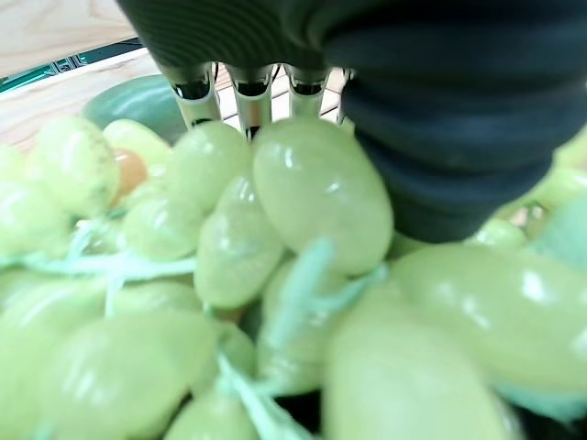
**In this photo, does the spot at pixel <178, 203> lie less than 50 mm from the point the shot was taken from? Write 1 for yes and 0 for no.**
0

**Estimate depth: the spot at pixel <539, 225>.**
About 130 mm

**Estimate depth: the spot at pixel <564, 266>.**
About 65 mm

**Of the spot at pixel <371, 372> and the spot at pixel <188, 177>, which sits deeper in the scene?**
The spot at pixel <188, 177>

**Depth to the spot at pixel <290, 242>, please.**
About 76 mm

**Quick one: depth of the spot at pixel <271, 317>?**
About 74 mm

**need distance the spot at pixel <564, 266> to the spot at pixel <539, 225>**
About 82 mm

